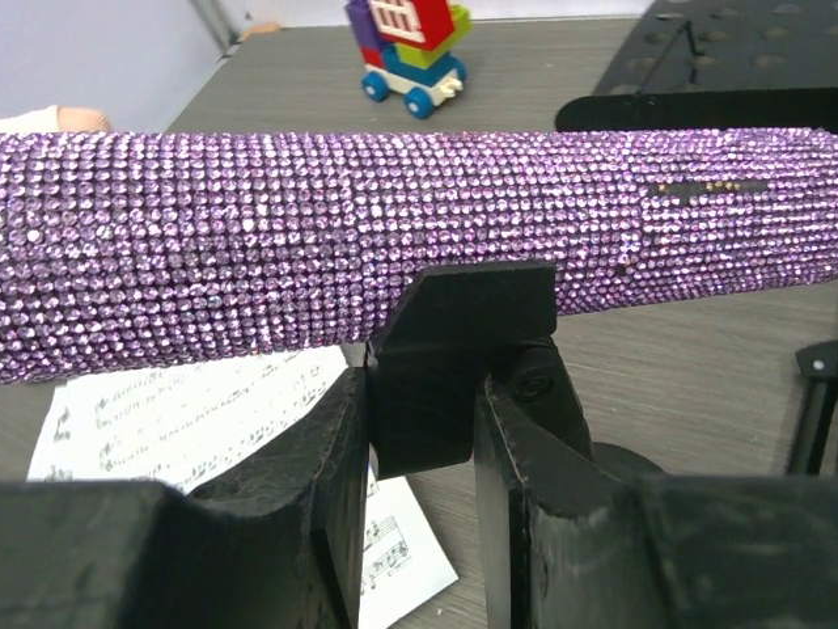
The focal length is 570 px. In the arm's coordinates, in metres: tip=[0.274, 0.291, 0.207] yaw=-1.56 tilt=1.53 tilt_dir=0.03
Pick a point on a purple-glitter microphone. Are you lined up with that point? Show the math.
Purple-glitter microphone: pixel (105, 252)
Spot straight below the gripper: (424, 390)
Gap right in the picture: about -0.035 m
Gap up in the picture: about -0.007 m (measured parallel to the ground, though from here the point appears above the landing spot)
Picture right, in the arm's axes = (cos(yaw), sin(yaw)) = (cos(-1.56), sin(-1.56)) = (0.011, -1.000)
Picture up, in the arm's axes = (-sin(yaw), cos(yaw)) = (1.000, 0.011)
Move = gap right * picture right + gap up * picture up = -0.035 * (0.011, -1.000) + (-0.007) * (1.000, 0.011) = (-0.007, 0.035) m
New position = tip + move = (0.274, 0.291) + (-0.007, 0.035) = (0.267, 0.326) m
Distance to move = sqrt((-0.007)^2 + 0.035^2) = 0.036 m
Lined up (within 0.02 m)? 0.036 >= 0.02, so no
